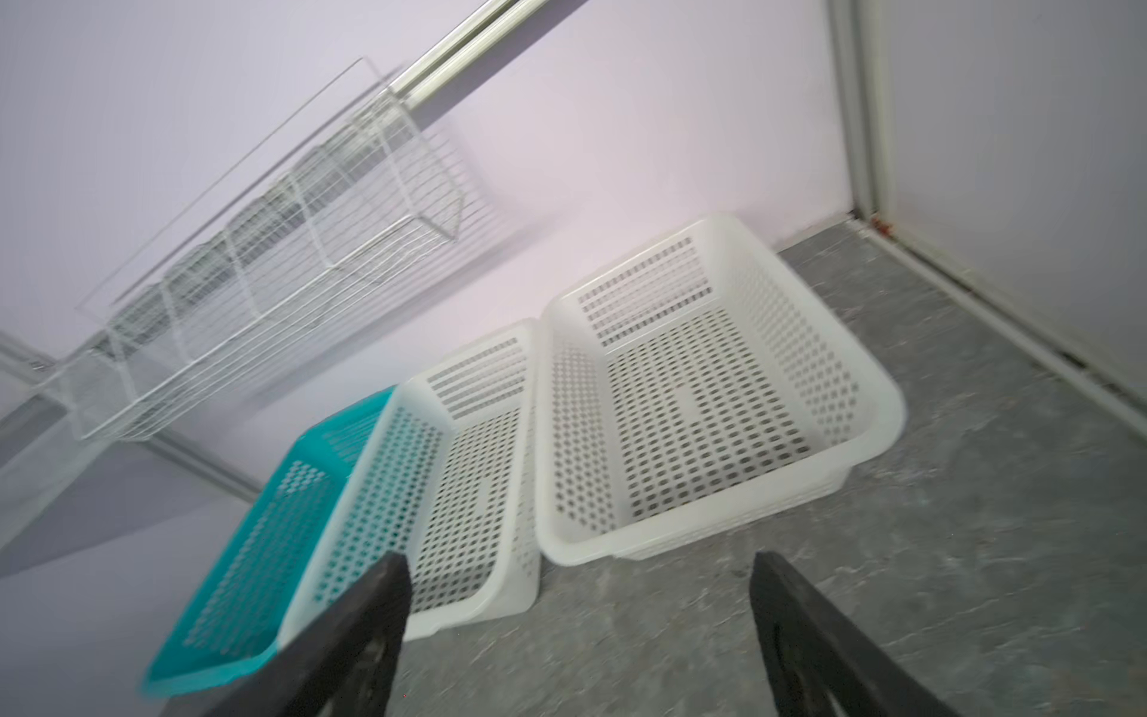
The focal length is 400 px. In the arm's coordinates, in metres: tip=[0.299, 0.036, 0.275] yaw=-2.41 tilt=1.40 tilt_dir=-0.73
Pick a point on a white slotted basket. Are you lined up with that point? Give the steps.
White slotted basket: at (714, 399)
Where the gripper would land if it went straight down: below the picture
Offset right in the picture: about 0.019 m
Offset up in the picture: about 0.260 m
Picture right, in the arm's axes = (cos(yaw), sin(yaw)) = (cos(-2.41), sin(-2.41)) = (-0.744, -0.668)
Picture up, in the arm's axes = (-sin(yaw), cos(yaw)) = (0.668, -0.744)
Move = offset right * picture right + offset up * picture up = 0.019 * (-0.744, -0.668) + 0.260 * (0.668, -0.744) = (0.160, -0.206) m
New position = tip + move = (0.299, 0.036) + (0.160, -0.206) = (0.459, -0.170) m
Length of the move = sqrt(0.160^2 + (-0.206)^2) = 0.261 m
Lined up (within 0.02 m)? 0.261 >= 0.02, so no
